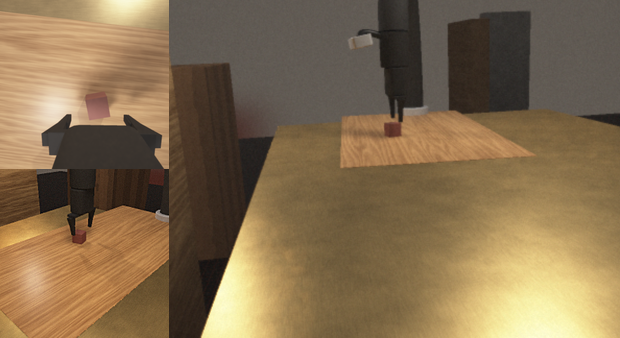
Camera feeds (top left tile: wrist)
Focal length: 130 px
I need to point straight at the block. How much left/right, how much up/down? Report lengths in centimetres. Just 0.0 centimetres right and 1.3 centimetres up.
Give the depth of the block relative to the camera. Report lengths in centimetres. Looks like 16.6 centimetres.
